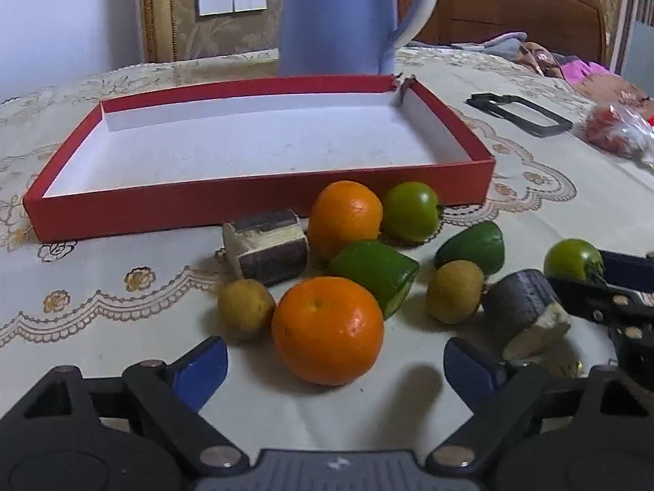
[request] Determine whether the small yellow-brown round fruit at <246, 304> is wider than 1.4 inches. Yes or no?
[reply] No.
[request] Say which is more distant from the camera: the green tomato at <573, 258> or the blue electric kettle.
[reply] The blue electric kettle.
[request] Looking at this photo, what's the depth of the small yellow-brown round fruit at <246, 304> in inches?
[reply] 6.6 inches.
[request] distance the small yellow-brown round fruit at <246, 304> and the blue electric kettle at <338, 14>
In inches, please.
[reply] 14.2 inches.
